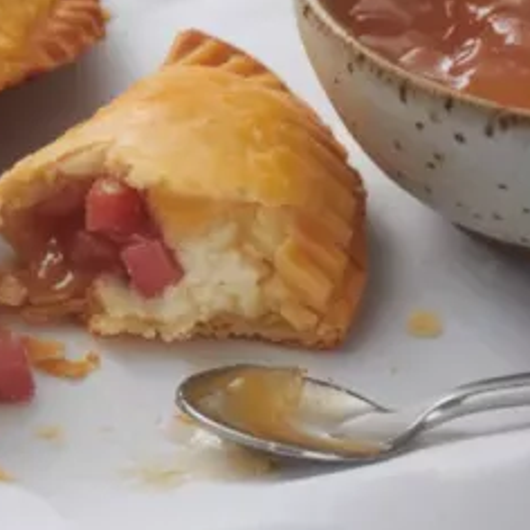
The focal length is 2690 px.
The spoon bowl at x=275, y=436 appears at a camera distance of 19.8 in.
